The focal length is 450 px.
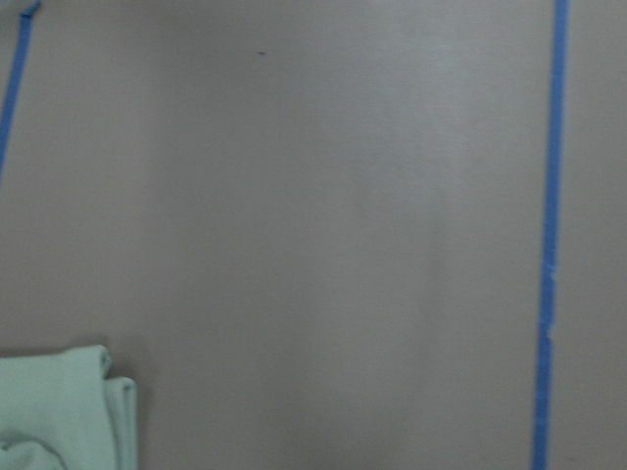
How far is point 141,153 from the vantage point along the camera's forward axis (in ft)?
1.071

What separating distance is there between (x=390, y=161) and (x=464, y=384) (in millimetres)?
158

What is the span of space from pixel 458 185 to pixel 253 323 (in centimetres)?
17.0

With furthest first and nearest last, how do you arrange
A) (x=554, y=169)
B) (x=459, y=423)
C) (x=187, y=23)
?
(x=187, y=23), (x=554, y=169), (x=459, y=423)

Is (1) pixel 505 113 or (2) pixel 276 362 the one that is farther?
(1) pixel 505 113

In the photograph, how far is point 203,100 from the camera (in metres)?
0.332

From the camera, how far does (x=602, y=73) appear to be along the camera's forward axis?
1.064 feet

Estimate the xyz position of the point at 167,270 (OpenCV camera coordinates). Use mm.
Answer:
(-101, 26, 310)

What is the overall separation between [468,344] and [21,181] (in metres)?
0.333

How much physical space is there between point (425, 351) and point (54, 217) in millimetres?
273

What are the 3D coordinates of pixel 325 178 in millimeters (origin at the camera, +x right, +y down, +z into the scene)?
(8, -39, 320)

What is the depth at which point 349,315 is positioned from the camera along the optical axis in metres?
0.305

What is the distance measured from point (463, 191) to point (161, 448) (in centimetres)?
26.5

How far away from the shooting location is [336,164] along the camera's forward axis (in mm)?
321

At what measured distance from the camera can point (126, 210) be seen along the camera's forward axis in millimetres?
318

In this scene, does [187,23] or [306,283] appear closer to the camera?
[306,283]

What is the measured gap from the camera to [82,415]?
0.297 meters

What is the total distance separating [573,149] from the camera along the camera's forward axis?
0.317 metres

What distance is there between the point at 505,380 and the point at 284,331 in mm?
148

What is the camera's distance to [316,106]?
1.078 ft

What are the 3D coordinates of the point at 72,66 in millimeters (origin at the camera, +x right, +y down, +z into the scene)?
(-183, -126, 340)

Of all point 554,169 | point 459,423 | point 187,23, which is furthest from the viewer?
point 187,23
